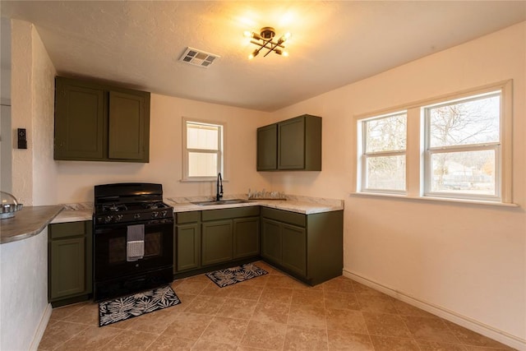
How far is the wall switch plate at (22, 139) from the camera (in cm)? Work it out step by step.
Edge pixels: (21, 128), (22, 149)
True span ≈ 17.0 cm
Span in the image = √((22 − 21)² + (149 − 128)²) = 21 px
Focal length ≈ 250 px
Distance from the camera = focal length × true span / span in the image = 250 × 17.0 / 21 = 202.4 cm
